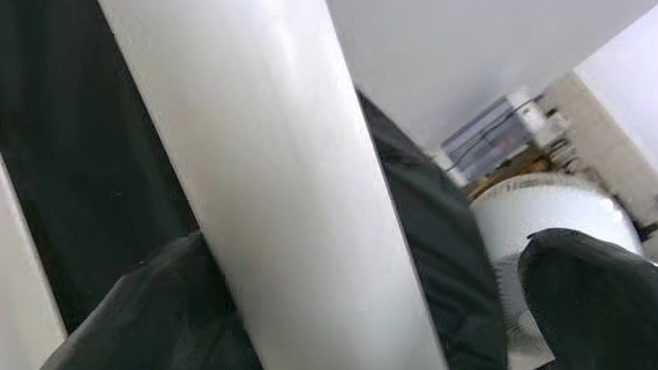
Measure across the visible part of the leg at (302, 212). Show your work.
Physical size ≈ 3.2 cm
Endpoints: (212, 251), (383, 179)
Size in pixels = √((383 - 212)² + (251 - 179)²) = 186 px
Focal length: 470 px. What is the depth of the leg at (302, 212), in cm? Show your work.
Distance = focal length × physical size / size in pixels = 470 × 3.2 / 186 = 8.1 cm
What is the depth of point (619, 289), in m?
0.07
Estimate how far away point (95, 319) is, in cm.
6.4
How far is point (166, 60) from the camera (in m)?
0.07
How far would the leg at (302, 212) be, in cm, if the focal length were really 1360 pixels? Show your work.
Distance = focal length × physical size / size in pixels = 1360 × 3.2 / 186 = 23.4 cm
